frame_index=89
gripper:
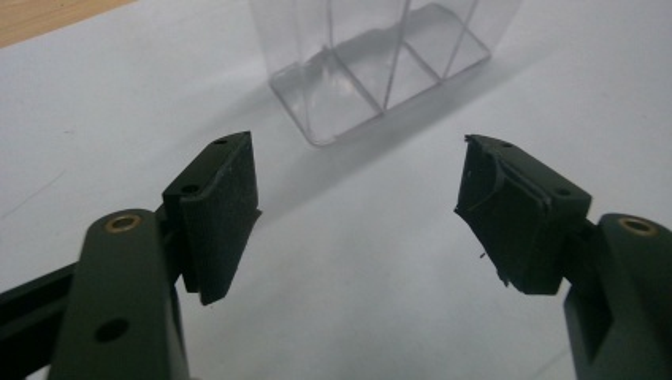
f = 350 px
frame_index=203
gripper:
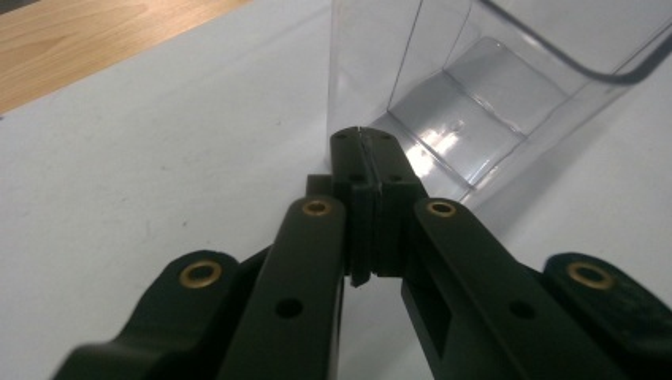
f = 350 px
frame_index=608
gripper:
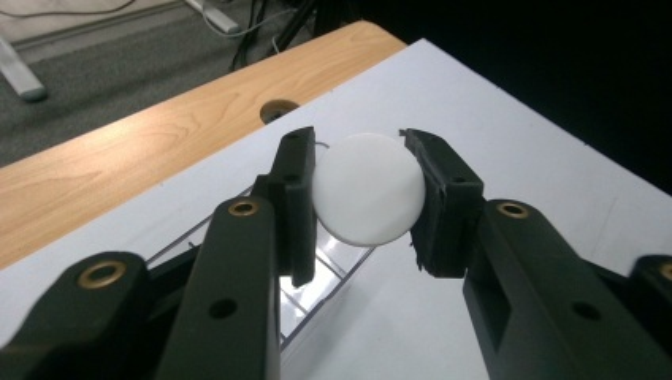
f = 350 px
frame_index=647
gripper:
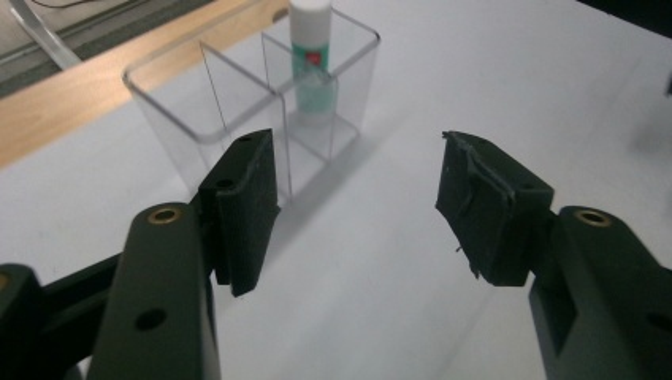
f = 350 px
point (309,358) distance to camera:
18.7 cm
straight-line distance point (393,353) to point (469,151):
13.8 cm
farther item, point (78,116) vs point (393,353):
Point (78,116)
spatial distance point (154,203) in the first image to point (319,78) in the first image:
10.0 cm
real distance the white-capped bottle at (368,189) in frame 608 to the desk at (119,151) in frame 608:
28.8 cm
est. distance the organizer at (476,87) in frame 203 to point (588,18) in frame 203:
9.7 cm
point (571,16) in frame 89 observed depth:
22.0 cm
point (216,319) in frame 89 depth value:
14.5 cm
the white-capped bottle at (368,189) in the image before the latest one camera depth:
9.5 cm
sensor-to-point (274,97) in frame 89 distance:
19.5 cm
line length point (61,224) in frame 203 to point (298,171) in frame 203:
9.7 cm
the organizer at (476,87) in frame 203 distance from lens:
17.5 cm
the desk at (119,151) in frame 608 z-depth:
30.0 cm
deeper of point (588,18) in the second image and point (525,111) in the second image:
Point (588,18) in the second image
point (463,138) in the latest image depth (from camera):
10.6 cm
